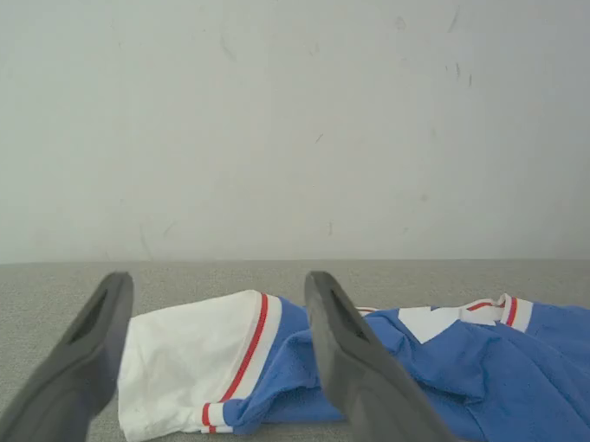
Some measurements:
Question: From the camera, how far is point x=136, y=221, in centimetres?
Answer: 57.8cm.

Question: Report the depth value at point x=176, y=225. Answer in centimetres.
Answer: Approximately 58.9cm.

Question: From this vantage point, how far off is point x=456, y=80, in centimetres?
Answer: Estimated at 56.3cm.

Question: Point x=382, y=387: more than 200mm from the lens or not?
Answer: nope

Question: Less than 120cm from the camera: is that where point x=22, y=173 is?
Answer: yep

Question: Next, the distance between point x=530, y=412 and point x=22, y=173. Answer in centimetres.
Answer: Roughly 58.8cm.

